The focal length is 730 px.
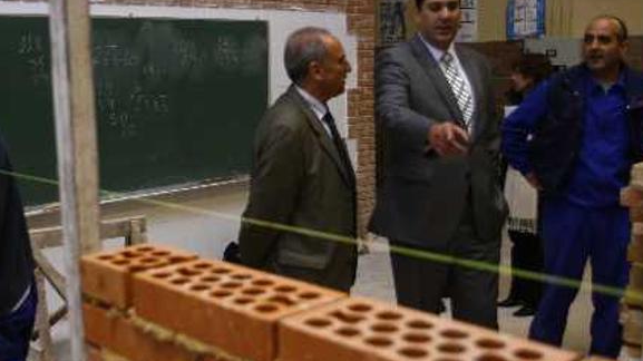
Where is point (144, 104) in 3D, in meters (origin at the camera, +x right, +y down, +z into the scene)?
(-1.21, -0.52, 4.92)

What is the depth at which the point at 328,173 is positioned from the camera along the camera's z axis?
2608 millimetres

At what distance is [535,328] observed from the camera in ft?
11.6

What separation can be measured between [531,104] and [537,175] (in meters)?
0.34

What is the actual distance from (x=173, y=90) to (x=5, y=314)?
2919 millimetres

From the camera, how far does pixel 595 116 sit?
327cm

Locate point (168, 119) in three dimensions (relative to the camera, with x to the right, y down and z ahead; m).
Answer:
(-1.08, -0.43, 5.09)

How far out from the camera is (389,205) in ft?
9.35

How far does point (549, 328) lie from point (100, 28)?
3145mm

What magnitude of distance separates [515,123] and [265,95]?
262 centimetres

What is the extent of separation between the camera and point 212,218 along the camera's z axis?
18.1 feet

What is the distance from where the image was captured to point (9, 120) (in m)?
4.29

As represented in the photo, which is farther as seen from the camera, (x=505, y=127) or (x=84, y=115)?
(x=505, y=127)

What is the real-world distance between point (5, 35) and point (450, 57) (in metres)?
2.70

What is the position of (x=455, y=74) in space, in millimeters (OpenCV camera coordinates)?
(514, -412, 2893)

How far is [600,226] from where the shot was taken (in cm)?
328

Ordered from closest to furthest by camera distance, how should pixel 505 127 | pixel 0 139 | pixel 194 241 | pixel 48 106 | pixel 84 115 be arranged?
pixel 84 115 → pixel 0 139 → pixel 505 127 → pixel 48 106 → pixel 194 241

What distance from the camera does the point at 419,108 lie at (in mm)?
2803

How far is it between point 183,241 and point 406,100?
298cm

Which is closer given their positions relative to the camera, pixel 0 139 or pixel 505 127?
pixel 0 139

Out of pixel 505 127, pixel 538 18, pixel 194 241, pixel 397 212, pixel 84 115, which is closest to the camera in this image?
pixel 84 115

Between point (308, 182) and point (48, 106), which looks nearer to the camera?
point (308, 182)

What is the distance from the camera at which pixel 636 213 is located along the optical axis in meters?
2.65
